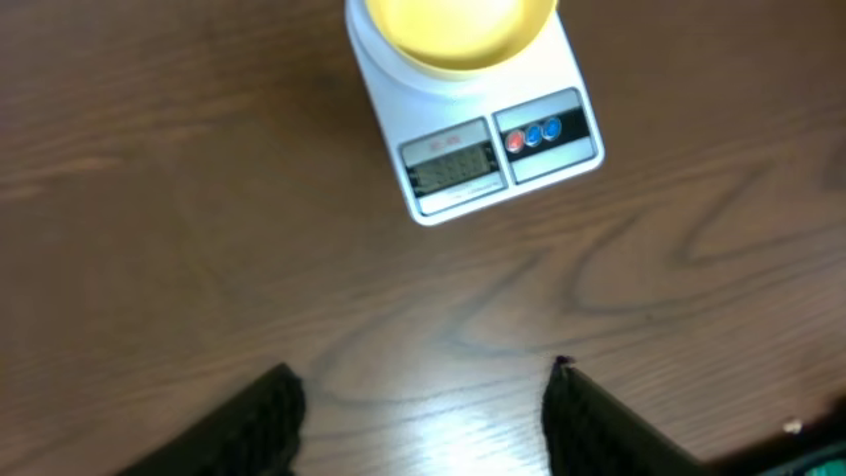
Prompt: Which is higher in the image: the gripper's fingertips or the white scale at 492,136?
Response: the white scale at 492,136

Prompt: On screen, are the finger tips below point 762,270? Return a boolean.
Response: true

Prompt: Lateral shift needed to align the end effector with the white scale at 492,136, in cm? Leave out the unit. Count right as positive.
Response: +4.8

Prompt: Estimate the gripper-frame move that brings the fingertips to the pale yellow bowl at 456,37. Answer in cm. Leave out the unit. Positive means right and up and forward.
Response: (+2.1, +6.7, +25.4)

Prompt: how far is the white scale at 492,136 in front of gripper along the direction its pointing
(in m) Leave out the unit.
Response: 0.244

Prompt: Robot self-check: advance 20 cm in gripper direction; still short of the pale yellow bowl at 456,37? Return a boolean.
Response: true

